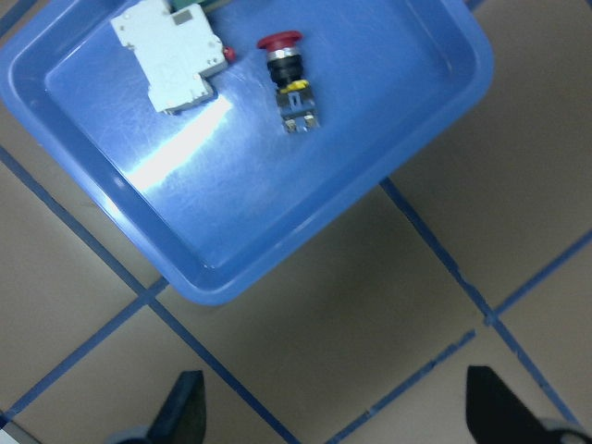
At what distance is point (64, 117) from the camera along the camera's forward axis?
360mm

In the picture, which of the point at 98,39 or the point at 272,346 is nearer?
the point at 98,39

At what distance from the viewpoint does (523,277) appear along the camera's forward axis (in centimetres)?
42.6

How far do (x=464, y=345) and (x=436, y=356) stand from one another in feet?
0.103

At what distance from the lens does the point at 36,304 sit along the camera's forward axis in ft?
1.309

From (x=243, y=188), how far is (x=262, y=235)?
46 millimetres

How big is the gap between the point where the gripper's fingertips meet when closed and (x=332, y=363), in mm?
285

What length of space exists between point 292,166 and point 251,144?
41 millimetres

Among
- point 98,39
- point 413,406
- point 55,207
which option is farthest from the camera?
point 413,406

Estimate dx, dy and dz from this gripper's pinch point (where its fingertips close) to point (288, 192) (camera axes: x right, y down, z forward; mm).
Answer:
(-22, -86, 230)

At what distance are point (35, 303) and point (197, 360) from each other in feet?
0.522

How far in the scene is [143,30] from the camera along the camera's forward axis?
32.2cm

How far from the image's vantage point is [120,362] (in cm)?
41.7

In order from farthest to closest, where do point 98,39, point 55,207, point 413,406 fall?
point 413,406 → point 55,207 → point 98,39

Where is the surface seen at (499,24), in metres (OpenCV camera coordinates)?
(0.175, -0.173, 0.372)

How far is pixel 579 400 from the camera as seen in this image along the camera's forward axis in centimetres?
46.2

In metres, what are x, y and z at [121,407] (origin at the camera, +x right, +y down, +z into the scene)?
(-0.176, 0.183, 0.427)

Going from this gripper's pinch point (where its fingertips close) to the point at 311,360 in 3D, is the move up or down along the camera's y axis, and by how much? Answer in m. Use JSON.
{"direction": "down", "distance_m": 0.079}

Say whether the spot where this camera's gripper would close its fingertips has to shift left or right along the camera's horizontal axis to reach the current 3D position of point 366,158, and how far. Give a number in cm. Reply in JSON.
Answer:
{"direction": "right", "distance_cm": 4.8}

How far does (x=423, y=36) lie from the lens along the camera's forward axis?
1.211 ft

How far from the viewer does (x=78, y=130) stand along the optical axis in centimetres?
36.4

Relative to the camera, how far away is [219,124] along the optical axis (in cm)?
37.4

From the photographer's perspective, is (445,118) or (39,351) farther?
(39,351)

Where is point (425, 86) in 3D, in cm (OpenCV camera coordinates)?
(11.2, -12.1, 37.8)

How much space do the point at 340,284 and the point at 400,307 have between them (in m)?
0.065

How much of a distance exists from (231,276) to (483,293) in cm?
24.8

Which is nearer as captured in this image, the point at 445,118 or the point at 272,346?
the point at 445,118
